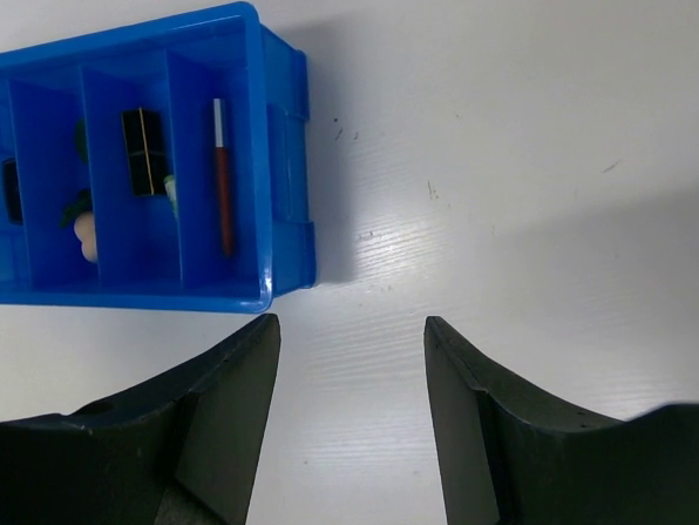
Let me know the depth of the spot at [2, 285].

45.7 cm

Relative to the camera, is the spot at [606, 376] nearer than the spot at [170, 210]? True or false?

True

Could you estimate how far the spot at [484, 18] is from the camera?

31.4 cm

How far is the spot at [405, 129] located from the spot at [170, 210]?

22.2 cm

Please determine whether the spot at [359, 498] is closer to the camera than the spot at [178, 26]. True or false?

False

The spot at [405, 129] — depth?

34.2 cm

